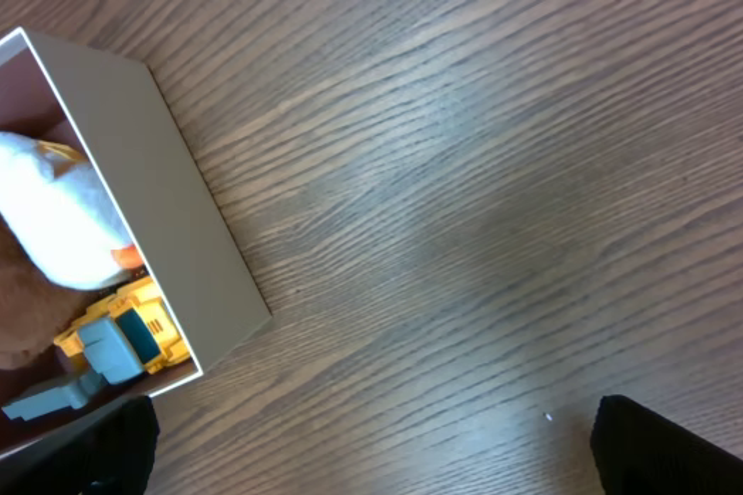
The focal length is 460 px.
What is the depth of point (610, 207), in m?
0.266
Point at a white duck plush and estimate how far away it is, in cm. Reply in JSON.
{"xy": [36, 176], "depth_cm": 26.1}
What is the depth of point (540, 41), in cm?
25.7
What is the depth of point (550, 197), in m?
0.271
